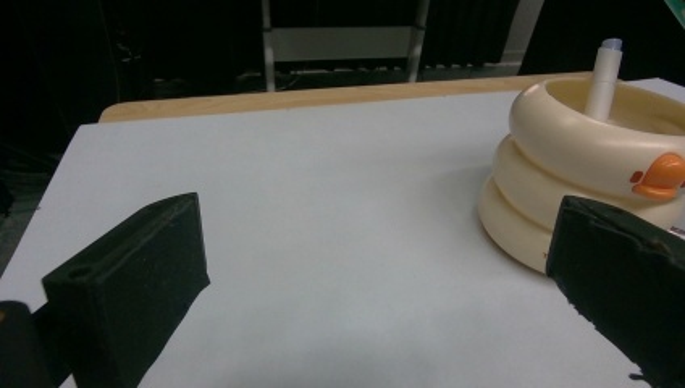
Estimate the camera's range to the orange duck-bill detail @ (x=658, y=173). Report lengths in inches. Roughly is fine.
Close to 6 inches.

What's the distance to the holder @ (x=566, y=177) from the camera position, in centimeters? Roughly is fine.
18 centimeters from the camera.

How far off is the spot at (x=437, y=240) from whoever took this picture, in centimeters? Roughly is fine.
Close to 24 centimeters.

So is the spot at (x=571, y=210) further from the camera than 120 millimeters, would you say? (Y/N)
N

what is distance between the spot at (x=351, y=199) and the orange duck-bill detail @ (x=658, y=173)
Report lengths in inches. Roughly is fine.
I get 7 inches.

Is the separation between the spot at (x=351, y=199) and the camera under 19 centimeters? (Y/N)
N

